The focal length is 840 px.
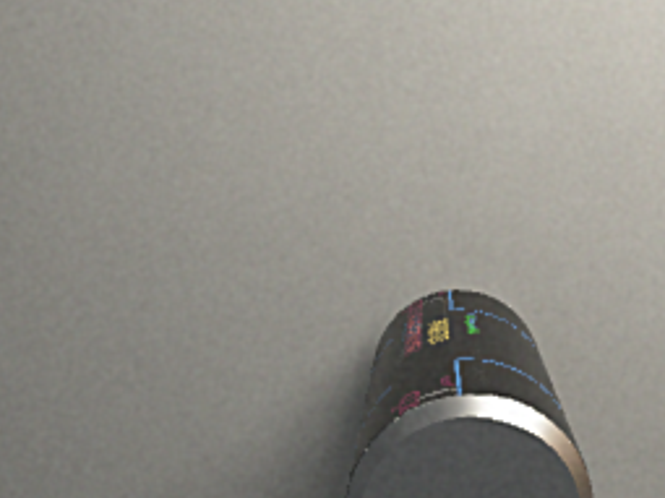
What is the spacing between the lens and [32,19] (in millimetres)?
330

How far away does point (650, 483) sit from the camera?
33.8cm

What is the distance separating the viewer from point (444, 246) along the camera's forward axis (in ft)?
1.079

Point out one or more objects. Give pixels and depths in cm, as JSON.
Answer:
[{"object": "can", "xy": [465, 468], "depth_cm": 21.6}]

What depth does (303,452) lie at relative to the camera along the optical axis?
13.85 inches

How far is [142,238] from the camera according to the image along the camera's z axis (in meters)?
0.342
